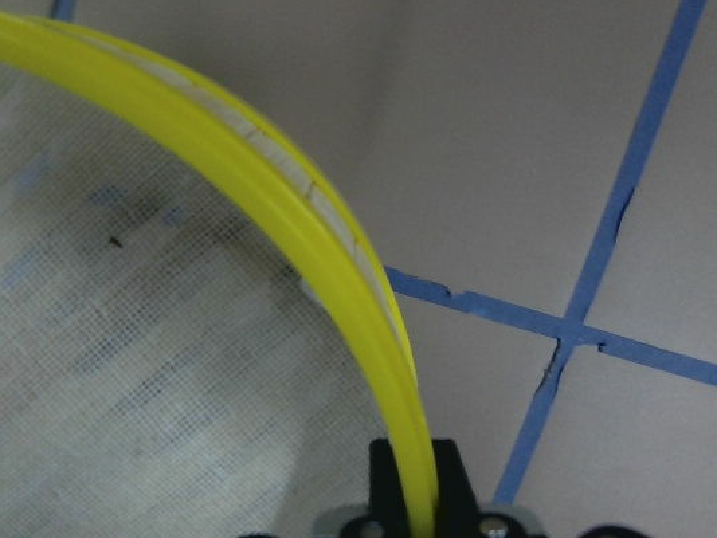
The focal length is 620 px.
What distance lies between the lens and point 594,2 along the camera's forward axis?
23.7 cm

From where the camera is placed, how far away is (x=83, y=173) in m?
0.144

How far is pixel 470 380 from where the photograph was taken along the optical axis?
0.923ft

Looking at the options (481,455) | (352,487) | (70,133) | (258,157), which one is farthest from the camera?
(481,455)

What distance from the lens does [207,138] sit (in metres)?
0.109

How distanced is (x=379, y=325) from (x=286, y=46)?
0.161 meters

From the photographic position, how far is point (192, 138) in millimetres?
109

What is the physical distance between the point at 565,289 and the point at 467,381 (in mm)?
60

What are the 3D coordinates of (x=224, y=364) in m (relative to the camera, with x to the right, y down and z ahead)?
(-0.035, 0.025, 0.163)

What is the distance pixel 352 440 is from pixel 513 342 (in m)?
0.136

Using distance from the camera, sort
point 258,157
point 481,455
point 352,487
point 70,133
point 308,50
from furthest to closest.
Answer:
1. point 481,455
2. point 308,50
3. point 352,487
4. point 70,133
5. point 258,157

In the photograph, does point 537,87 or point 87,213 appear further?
point 537,87

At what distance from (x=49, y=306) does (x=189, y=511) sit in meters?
0.069

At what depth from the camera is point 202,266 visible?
15.5 centimetres

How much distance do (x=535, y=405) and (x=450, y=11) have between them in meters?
0.176

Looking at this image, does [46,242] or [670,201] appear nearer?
[46,242]

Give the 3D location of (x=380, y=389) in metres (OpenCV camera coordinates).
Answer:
(0.004, 0.023, 0.122)

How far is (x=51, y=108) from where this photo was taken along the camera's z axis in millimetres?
136

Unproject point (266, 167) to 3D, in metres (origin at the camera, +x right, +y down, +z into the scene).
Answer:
(-0.017, -0.018, 0.111)

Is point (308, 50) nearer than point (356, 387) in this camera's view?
No

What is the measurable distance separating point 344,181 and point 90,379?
130 millimetres

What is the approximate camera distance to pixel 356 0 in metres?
0.238

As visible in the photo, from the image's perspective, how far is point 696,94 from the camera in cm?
24.7
